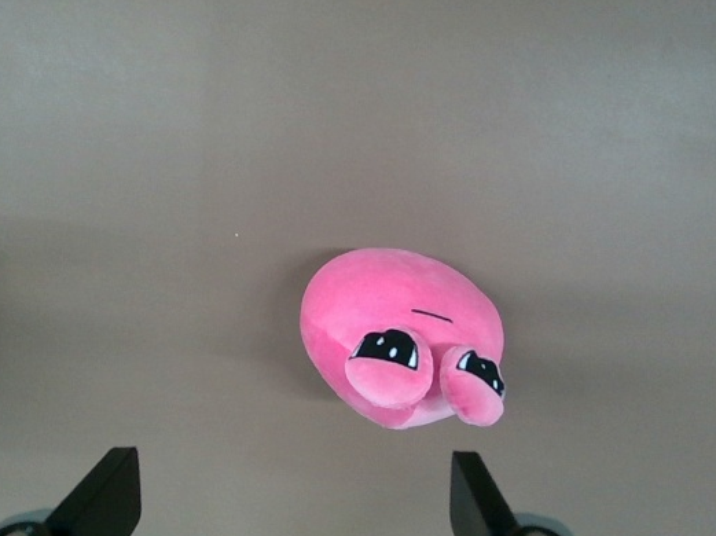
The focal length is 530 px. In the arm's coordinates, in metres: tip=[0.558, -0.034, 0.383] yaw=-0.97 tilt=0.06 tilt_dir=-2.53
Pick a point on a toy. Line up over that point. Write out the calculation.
Toy: at (401, 334)
Where the gripper would land: (320, 272)
Offset right in the image ≈ 0.061 m
Offset up in the image ≈ -0.027 m
Image right, in the arm's axes = (cos(yaw), sin(yaw)) = (cos(-0.97), sin(-0.97)) = (0.565, -0.825)
Image up, in the arm's axes = (-sin(yaw), cos(yaw)) = (0.825, 0.565)
Move = offset right × image right + offset up × image up = 0.061 × (0.565, -0.825) + (-0.027) × (0.825, 0.565) = (0.012, -0.066) m
Target = tip + move = (0.558, -0.034) + (0.012, -0.066) = (0.570, -0.100) m
Length of the move = √(0.012² + (-0.066)²) = 0.067 m
Already lined up (within 0.02 m)? 0.067 ≥ 0.02, so no
